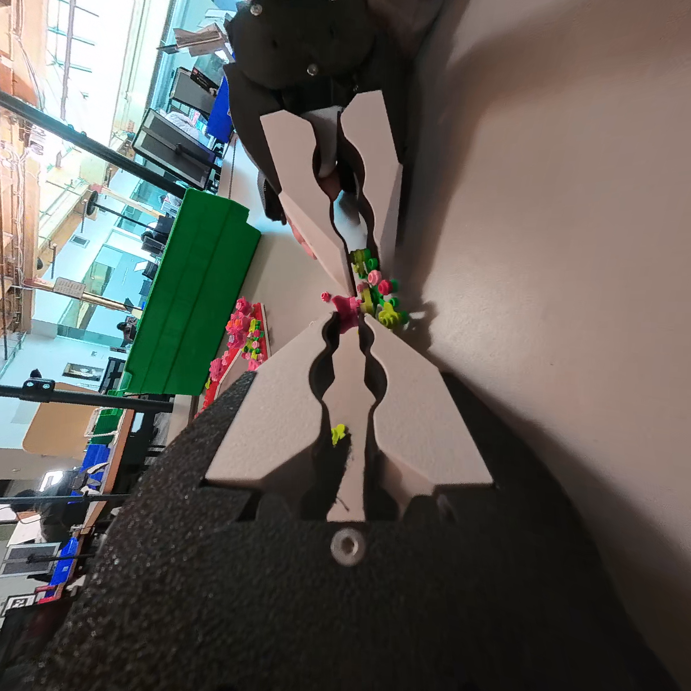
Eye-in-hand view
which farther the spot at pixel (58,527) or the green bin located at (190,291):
spot at pixel (58,527)
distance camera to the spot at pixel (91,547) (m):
2.773
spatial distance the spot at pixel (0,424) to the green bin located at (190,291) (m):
7.111
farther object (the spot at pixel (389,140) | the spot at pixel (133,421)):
spot at pixel (133,421)
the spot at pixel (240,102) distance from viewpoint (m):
0.149
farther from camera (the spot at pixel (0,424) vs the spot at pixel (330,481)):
spot at pixel (0,424)
